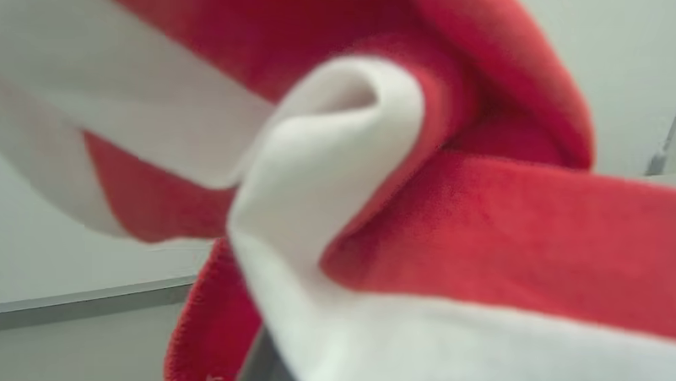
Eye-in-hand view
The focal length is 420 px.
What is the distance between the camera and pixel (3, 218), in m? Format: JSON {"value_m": 0.692}
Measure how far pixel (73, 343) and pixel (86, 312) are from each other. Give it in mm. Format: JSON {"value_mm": 67}
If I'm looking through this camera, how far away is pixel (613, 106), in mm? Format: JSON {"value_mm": 865}
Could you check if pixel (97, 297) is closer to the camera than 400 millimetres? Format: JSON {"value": false}
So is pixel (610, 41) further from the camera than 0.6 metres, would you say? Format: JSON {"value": true}
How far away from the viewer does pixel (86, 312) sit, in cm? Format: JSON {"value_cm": 80.1}
